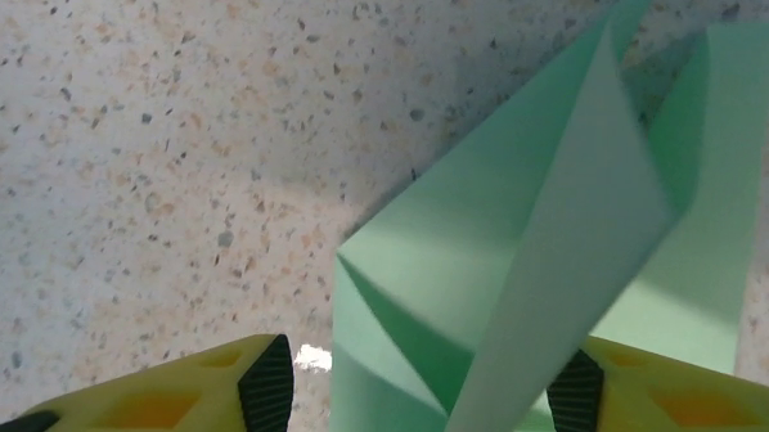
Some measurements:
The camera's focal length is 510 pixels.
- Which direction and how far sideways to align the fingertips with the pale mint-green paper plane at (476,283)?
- 14 millimetres to the right
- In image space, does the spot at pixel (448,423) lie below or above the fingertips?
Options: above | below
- below
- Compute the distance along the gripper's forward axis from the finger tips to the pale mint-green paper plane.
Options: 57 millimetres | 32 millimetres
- 32 millimetres
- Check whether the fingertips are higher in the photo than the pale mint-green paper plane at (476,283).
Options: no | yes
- no
